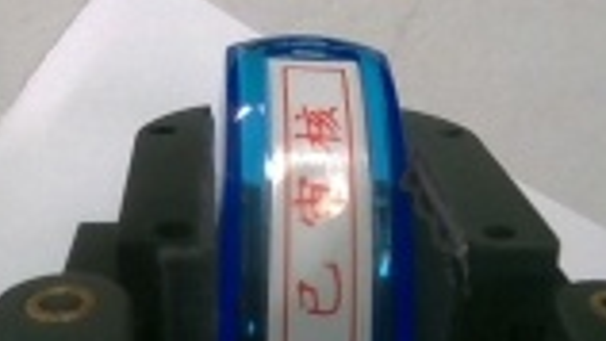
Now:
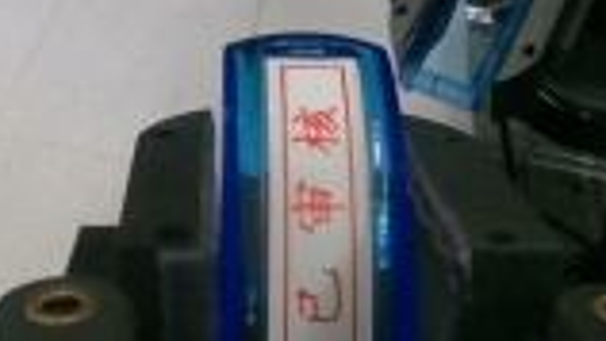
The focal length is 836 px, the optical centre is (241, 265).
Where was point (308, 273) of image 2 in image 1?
moved
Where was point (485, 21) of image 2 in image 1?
out of view
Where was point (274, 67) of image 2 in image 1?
moved
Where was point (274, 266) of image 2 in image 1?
moved
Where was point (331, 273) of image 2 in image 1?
moved
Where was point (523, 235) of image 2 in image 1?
on the gripper
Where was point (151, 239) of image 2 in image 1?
on the gripper
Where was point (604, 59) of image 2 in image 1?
out of view
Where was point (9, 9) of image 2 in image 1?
out of view
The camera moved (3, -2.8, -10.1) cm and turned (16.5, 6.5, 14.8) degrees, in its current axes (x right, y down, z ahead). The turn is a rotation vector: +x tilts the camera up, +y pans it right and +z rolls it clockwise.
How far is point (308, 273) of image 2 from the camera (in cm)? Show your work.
In image 1: it moved, so can't triangulate
Estimated depth ≈ 9.7 cm
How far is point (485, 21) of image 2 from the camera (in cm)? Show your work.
In image 1: out of view, so can't triangulate
Estimated depth ≈ 20.6 cm
